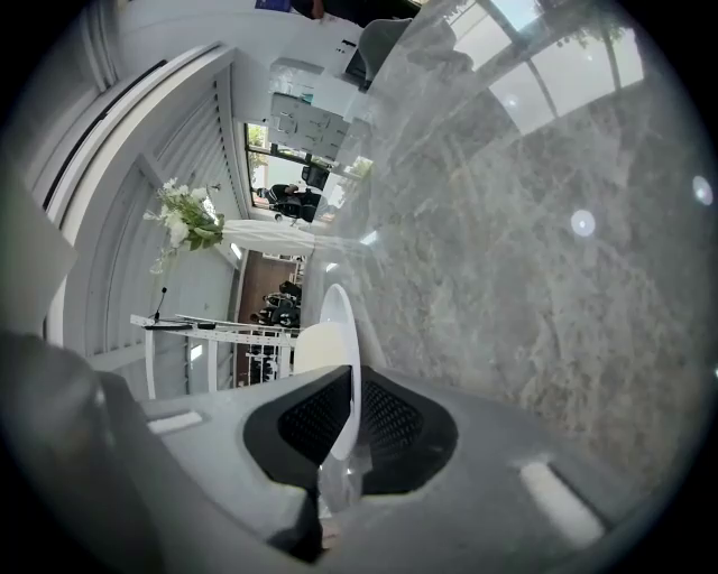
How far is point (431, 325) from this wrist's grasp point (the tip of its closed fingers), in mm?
62

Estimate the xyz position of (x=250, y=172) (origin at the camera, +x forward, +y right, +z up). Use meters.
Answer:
(3.384, -2.642, 2.858)

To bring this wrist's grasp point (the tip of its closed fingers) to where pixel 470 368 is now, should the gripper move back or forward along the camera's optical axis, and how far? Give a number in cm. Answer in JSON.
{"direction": "back", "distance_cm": 5.2}

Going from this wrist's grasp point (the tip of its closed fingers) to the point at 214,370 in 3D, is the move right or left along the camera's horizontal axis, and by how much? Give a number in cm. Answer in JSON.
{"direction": "left", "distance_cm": 79.3}

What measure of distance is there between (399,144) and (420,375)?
6.57 inches

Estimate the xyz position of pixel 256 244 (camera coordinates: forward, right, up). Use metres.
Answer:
(0.338, -0.220, 0.090)

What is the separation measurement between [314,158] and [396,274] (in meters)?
4.216

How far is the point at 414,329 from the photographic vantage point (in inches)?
3.41

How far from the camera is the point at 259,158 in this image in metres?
3.055

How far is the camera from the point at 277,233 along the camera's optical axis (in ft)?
1.126

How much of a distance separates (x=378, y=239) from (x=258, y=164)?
4.800 m

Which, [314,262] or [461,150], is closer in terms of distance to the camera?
[461,150]

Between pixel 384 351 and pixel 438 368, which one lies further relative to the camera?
pixel 384 351

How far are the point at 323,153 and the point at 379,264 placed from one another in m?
3.335

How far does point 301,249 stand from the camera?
38.0 cm

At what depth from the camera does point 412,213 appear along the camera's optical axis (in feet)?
0.322

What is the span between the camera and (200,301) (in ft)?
9.405

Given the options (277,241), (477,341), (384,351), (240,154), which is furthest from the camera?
(240,154)

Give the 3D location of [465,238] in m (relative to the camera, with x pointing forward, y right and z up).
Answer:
(0.064, 0.047, 0.020)

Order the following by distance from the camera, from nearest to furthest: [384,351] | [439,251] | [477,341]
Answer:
[477,341] < [439,251] < [384,351]

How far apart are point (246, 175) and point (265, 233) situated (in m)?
4.818

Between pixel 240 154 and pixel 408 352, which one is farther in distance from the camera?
pixel 240 154

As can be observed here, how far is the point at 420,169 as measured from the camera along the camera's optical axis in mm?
93

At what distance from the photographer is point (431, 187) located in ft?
0.274

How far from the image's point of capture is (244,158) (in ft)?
9.544

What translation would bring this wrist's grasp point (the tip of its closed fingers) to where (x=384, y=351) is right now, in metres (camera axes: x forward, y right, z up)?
(0.001, 0.026, 0.009)

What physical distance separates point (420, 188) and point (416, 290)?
0.063 metres
